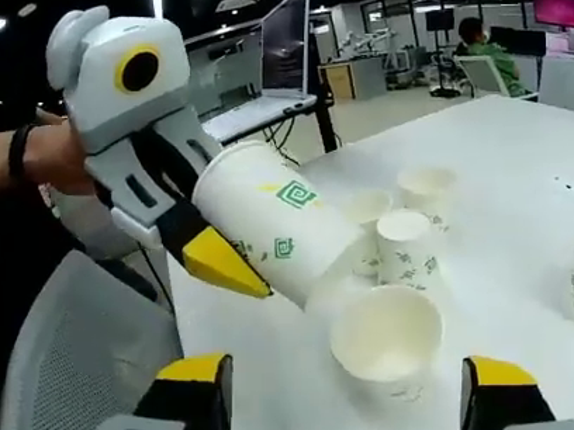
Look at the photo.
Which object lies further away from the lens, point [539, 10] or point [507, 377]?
point [539, 10]
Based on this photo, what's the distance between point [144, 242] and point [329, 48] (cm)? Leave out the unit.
605.6
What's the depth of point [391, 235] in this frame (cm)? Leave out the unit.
25.0
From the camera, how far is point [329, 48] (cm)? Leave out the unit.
515.0
